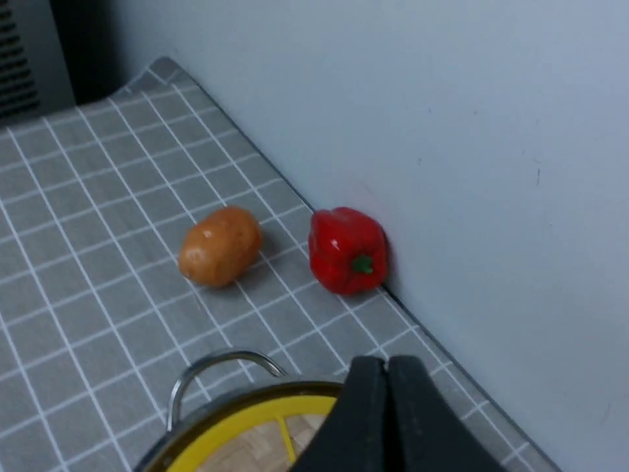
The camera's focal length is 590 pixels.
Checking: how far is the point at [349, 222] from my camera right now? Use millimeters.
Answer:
Approx. 554mm
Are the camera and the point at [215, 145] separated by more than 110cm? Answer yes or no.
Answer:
No
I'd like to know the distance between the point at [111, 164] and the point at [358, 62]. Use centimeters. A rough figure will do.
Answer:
Approx. 32cm
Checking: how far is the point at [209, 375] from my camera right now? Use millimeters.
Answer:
Approx. 524mm
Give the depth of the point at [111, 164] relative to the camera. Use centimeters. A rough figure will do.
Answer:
Approx. 68cm
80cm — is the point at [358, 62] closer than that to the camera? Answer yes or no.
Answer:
Yes
